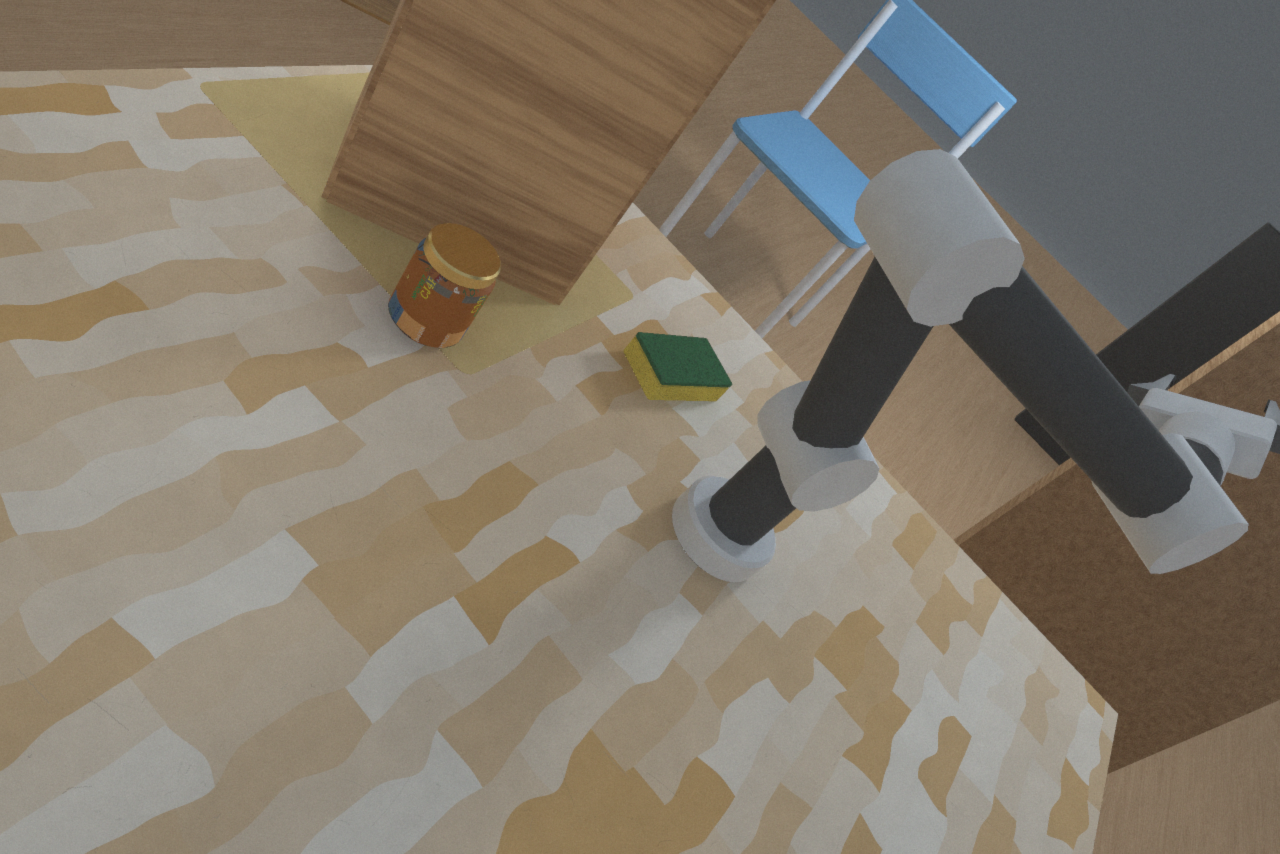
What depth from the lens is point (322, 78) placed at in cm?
101.7

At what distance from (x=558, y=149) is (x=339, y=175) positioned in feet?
0.700

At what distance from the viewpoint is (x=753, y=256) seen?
288.5 cm

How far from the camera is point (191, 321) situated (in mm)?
715

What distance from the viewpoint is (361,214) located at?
903 millimetres

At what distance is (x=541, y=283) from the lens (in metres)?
0.973

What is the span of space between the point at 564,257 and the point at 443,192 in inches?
5.48

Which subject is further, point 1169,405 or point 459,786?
point 1169,405

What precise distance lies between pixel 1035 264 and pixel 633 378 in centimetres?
426.1

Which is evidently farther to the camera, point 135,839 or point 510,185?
point 510,185

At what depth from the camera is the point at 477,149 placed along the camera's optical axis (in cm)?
85.6

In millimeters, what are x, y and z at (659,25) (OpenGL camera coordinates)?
(17, 345, -778)

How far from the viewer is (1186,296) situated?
2830mm

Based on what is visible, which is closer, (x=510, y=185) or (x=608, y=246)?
(x=510, y=185)

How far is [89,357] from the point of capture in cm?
64.7

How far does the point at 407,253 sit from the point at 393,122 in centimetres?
13.1

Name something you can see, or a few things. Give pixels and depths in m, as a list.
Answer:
- jar [444, 285]: 0.789 m

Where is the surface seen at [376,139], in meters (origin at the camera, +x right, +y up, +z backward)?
(-0.246, 0.268, -0.845)
